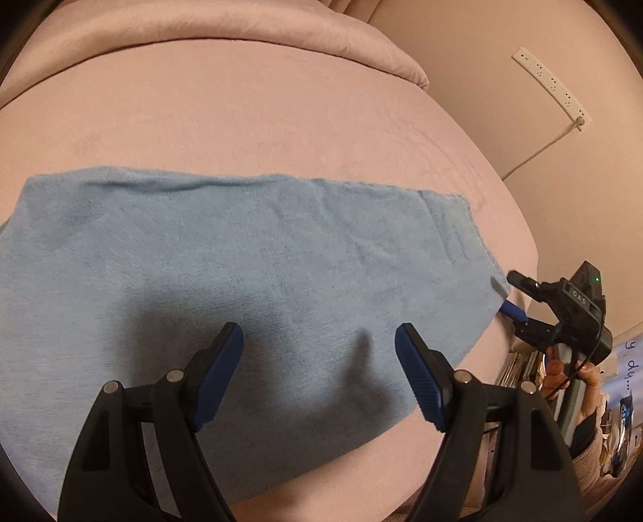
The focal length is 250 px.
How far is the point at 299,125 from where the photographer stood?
0.706ft

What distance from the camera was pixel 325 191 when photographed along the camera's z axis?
175 millimetres

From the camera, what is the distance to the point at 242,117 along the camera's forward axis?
190 millimetres

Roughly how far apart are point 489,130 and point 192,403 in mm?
942

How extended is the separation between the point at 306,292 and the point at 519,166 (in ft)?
2.772

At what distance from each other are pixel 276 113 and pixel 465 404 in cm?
26.1

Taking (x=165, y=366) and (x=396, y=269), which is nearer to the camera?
(x=165, y=366)

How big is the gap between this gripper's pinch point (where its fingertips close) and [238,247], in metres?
0.065

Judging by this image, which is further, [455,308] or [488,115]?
[488,115]

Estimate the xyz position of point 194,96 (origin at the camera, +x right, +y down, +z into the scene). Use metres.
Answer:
(-0.125, -0.165, 0.179)

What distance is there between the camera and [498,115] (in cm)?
55.4

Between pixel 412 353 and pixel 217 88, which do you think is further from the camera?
pixel 217 88

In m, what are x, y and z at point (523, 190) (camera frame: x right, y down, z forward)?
(0.655, -0.238, 0.580)

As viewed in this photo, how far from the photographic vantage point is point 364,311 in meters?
0.151

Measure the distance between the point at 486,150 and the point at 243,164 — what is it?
82.5cm

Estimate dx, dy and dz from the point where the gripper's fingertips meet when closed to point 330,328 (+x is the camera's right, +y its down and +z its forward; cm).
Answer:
(0.5, 0.2, 0.8)

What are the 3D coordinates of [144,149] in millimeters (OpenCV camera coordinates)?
(-133, -87, 137)

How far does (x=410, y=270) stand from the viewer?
18.3 cm

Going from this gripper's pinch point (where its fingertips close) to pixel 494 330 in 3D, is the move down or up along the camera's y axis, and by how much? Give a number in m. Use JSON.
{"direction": "down", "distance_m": 0.033}

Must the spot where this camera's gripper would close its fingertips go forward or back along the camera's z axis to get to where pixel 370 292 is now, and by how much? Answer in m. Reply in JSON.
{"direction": "forward", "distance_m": 0.029}

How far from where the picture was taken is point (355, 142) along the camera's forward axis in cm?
23.9

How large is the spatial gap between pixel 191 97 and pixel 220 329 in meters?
0.218

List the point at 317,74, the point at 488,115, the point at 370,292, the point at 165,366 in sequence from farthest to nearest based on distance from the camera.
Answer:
the point at 488,115 > the point at 317,74 > the point at 370,292 > the point at 165,366

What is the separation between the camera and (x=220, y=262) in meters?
0.128

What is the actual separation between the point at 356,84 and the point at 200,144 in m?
0.307

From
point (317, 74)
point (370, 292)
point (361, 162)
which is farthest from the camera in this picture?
point (317, 74)

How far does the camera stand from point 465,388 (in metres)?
0.065
